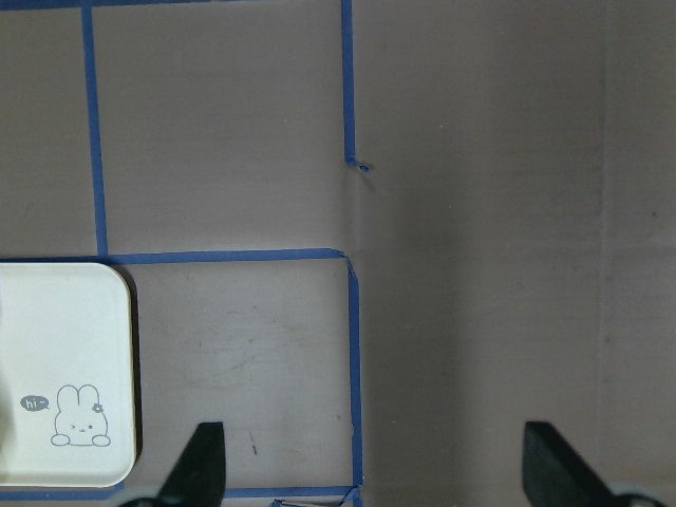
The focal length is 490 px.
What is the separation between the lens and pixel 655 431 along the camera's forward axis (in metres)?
0.483

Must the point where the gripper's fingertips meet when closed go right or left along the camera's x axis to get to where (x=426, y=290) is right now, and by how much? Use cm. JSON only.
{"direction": "right", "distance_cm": 7.0}

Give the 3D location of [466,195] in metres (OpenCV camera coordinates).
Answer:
(0.119, -0.057, 0.464)

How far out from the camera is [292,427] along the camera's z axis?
485 millimetres

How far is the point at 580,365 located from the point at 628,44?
0.306 metres

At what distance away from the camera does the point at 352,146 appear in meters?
0.461

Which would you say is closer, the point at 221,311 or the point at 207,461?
the point at 207,461

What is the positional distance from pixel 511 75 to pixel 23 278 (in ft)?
1.648

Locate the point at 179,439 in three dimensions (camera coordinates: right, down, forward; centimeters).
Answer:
(-16.1, 18.3, 48.7)

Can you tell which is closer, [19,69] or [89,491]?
[19,69]

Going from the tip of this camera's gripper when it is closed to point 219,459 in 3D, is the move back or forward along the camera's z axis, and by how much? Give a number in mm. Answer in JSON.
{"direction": "back", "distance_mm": 21}

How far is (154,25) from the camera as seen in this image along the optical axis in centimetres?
45.4

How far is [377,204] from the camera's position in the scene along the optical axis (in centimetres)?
46.5

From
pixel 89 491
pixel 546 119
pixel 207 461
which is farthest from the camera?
pixel 89 491

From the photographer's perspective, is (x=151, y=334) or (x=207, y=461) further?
(x=151, y=334)

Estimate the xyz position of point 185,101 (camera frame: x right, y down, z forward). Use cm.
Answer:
(-14.5, -14.4, 45.9)

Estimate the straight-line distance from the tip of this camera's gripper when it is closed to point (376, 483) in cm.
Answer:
37.2

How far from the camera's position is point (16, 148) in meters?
0.464

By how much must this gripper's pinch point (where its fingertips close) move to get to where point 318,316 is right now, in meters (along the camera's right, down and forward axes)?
(-0.034, 0.002, 0.315)

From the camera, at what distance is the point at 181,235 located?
1.541 feet

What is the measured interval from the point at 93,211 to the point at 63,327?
11.8 cm

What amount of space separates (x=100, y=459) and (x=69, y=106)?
346mm

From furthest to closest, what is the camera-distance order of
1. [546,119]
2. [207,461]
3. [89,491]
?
[89,491]
[546,119]
[207,461]

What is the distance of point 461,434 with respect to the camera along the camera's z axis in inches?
19.08

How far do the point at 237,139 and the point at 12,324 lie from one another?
0.285m

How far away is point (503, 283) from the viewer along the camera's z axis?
47.1 centimetres

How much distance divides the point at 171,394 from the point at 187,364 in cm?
3.4
